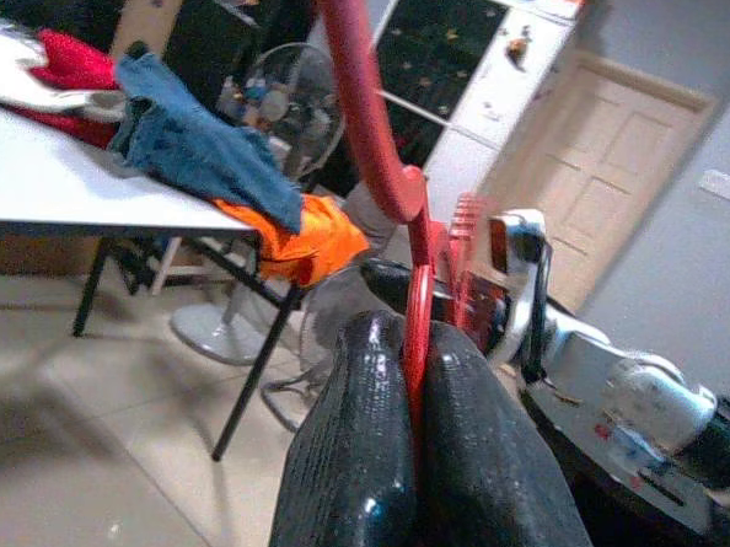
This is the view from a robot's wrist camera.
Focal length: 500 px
How far does the spot at 547,456 lie from the point of view of this shot?
~6 cm
Quick one: the spot at 381,346 or the spot at 505,358, which is farther out from the camera?
the spot at 505,358
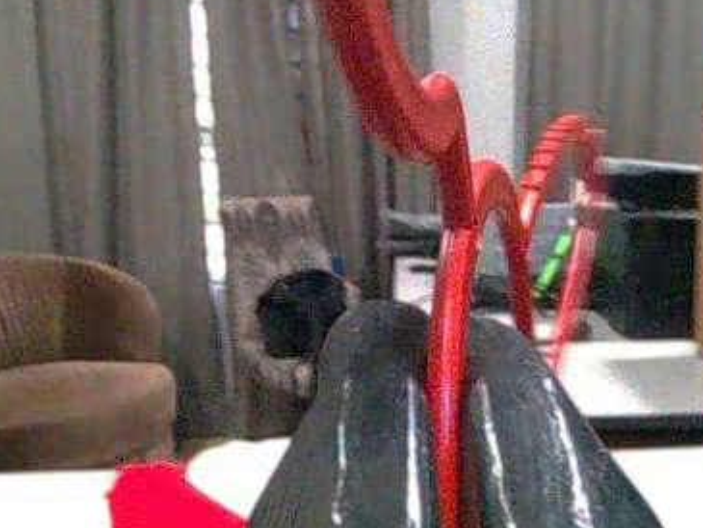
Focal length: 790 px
How far does the spot at 357,417 lie from the point of view of this shot?
~7 cm
Quick one: the spot at 453,199 or the spot at 376,4, which is farther out from the camera?
the spot at 453,199
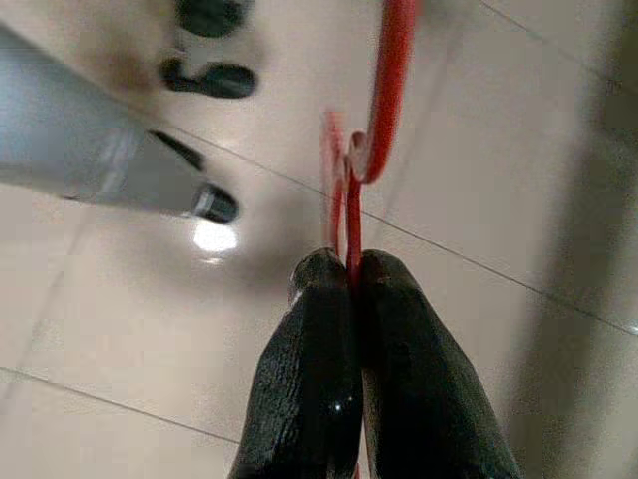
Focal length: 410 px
How far does the spot at 381,211 lie from the point of view of this shot?
~88 cm
Quick one: the spot at 208,239 or the spot at 535,165, which is farther out from the camera?
the spot at 535,165
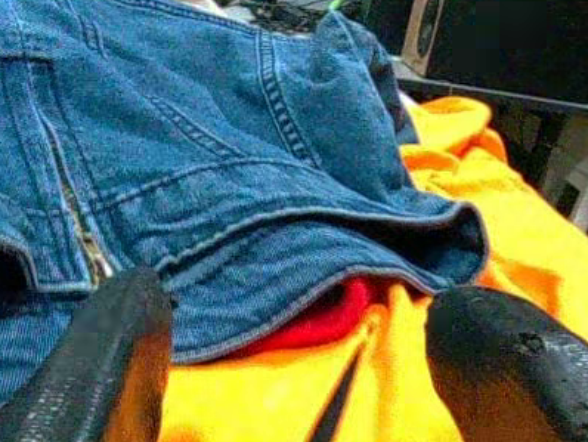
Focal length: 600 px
How far does the jeans located at 14,129 lie from the point of view of this shot?
~19 cm
Quick one: the spot at 482,271 or the spot at 110,123, which is farther out from the camera?
the spot at 482,271
